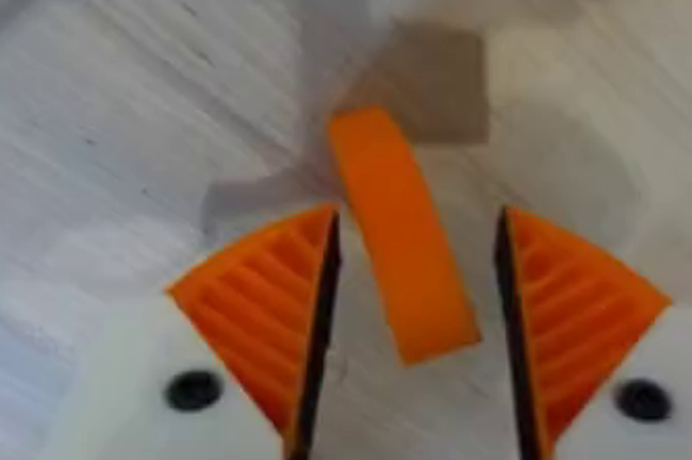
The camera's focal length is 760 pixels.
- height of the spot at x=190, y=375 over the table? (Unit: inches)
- Its height is 5.1 inches.
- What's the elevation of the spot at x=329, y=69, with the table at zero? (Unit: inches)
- It's 0.0 inches up.
